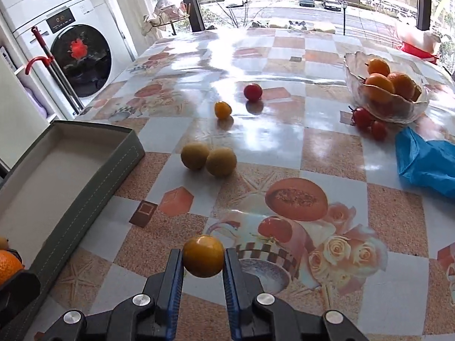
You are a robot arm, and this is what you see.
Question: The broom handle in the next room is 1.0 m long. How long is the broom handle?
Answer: 1.0 m

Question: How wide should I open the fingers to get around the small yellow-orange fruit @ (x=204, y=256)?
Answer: About 2.1 cm.

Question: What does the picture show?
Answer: A gripper holds a small round orange-yellow fruit over a table with a patterned cloth, with more small fruits, a box, a clear bowl and a blue plastic item around it.

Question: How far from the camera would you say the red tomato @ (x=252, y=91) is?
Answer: About 25.0 cm.

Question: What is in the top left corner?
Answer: It is a white front-loading washing machine.

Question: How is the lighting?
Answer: It is bright, with glare reflecting off the shiny tablecloth.

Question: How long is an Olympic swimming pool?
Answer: 50 metres

